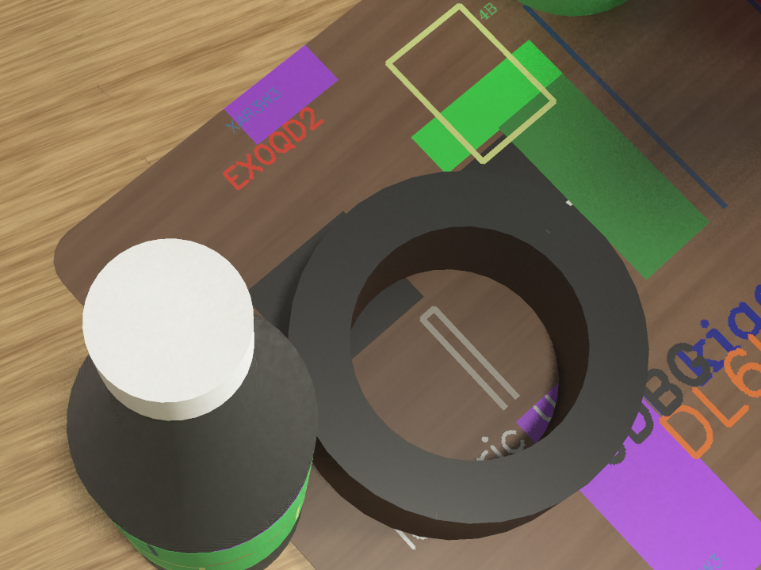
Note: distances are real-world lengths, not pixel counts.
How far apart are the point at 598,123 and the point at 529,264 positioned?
81mm

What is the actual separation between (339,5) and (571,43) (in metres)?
0.088

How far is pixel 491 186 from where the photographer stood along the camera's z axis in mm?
457

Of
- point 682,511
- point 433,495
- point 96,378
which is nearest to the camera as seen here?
point 96,378

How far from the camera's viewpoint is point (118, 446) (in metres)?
0.303

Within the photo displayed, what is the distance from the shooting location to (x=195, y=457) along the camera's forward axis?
296 mm

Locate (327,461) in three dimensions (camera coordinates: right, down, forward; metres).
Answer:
(-0.017, 0.055, 0.441)

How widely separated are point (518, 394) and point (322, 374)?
85 mm

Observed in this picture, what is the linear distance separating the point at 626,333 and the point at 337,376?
3.67 inches

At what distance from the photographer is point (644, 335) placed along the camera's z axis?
447 millimetres

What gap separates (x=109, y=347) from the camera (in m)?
0.246

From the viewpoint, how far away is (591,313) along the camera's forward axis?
447 mm

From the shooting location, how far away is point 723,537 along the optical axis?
47.9cm

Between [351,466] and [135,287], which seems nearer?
[135,287]

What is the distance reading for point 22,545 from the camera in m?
0.461

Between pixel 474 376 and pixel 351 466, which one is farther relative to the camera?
pixel 474 376

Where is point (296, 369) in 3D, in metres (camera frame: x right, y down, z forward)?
(-0.020, 0.020, 0.333)
